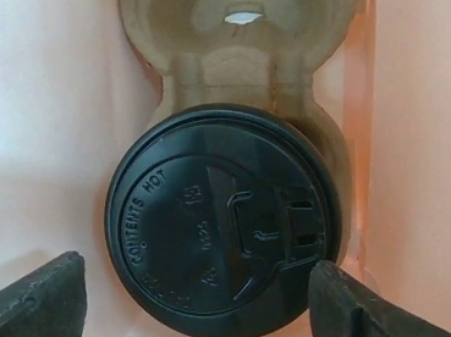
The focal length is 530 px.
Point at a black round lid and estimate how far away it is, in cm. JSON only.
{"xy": [224, 213], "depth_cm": 10.9}
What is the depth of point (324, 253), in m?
0.11
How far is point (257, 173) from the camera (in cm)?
10.7
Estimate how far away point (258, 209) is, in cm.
10.8
